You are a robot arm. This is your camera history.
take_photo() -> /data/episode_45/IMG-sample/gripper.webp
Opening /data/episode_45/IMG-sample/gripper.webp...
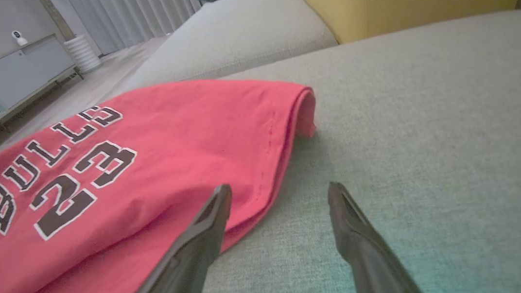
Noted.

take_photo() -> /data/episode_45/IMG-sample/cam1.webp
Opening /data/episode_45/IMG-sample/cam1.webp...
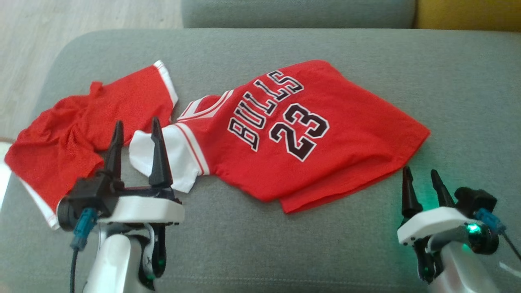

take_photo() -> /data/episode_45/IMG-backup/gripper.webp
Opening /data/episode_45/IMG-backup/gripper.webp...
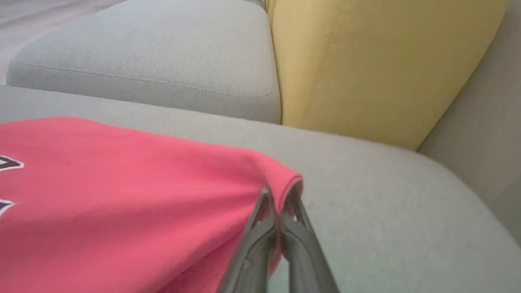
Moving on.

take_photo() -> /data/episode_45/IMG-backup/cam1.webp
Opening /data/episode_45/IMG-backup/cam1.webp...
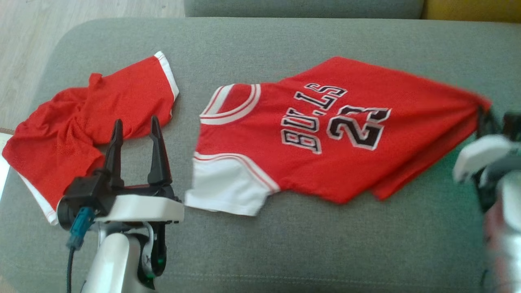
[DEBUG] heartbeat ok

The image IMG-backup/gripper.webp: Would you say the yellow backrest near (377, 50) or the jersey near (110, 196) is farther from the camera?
yellow backrest
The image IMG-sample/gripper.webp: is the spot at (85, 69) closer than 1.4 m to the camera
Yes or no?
No.
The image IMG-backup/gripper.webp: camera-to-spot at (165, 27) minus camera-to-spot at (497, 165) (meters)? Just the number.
0.29
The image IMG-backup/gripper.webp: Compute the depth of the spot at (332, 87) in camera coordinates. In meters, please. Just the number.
0.43
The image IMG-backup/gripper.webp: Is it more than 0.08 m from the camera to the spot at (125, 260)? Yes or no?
Yes.
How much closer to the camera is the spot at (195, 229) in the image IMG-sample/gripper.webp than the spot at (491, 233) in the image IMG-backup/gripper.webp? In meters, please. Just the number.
0.17
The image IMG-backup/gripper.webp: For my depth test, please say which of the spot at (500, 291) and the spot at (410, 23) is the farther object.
spot at (410, 23)
